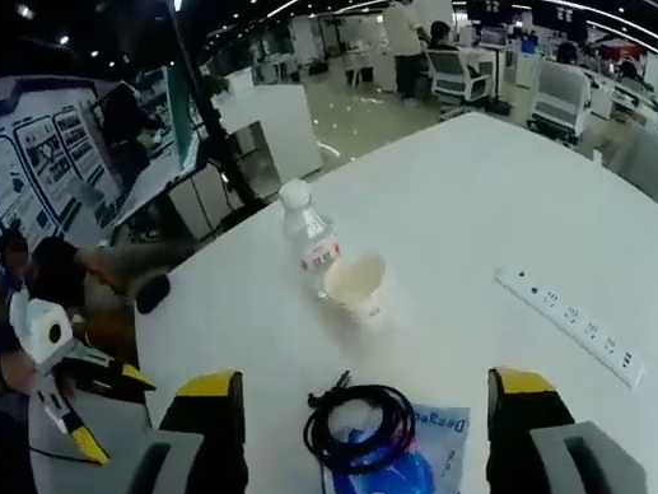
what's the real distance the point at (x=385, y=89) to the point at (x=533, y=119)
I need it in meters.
The straight-line distance between the point at (x=385, y=89) and the point at (x=533, y=119) is 2.748 m.
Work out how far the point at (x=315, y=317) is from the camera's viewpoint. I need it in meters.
The point at (x=315, y=317) sits 0.372 m from the camera.
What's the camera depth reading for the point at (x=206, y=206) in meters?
The distance between the lens and the point at (x=206, y=206) is 1.840 m.
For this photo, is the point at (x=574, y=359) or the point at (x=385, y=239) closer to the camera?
Measured from the camera, the closer of the point at (x=574, y=359) and the point at (x=385, y=239) is the point at (x=574, y=359).
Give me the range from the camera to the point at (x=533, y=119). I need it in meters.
From the lens, the point at (x=533, y=119) is about 1.576 m away.
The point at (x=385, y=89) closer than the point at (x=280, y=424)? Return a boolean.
false
